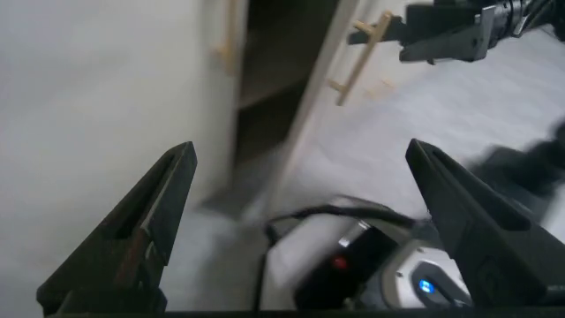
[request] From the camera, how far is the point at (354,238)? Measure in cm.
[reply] ~63.0 cm.
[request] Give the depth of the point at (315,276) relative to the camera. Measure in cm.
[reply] ~58.2 cm.
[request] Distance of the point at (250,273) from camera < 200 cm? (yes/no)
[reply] Yes.
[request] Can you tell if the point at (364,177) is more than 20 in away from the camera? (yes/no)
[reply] Yes.
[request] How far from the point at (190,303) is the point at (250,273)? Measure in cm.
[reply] ~16.3 cm.
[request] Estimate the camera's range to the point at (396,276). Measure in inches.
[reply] ~16.7 in.
